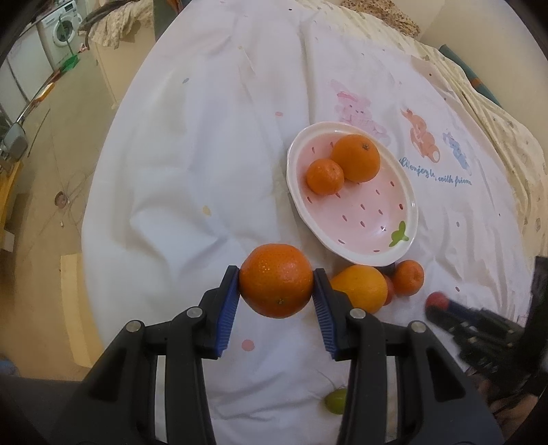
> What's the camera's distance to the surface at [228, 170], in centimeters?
Maybe 21.1 cm.
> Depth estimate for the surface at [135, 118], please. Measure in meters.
Around 0.202 m.
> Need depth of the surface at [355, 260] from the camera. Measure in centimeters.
Around 19.8 cm.
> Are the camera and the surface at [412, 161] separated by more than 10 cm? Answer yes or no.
Yes
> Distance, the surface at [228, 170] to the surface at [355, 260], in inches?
Roughly 6.2 in in a straight line.
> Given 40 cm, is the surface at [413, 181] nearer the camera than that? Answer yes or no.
Yes
